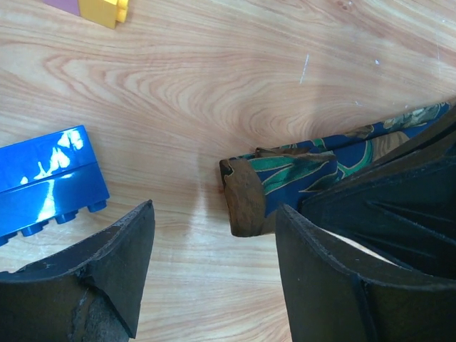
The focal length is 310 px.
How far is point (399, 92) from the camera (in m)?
0.259
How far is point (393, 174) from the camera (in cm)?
12.6
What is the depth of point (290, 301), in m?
0.117
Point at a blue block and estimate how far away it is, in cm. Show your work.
Pixel: (17, 185)
Endpoints: (8, 145), (38, 232)
Apparent size = √((38 − 8)² + (232 − 145)²) = 92 px
Physical size ≈ 4.3 cm
Depth = focal length × physical size / apparent size = 310 × 4.3 / 92 = 14.5 cm
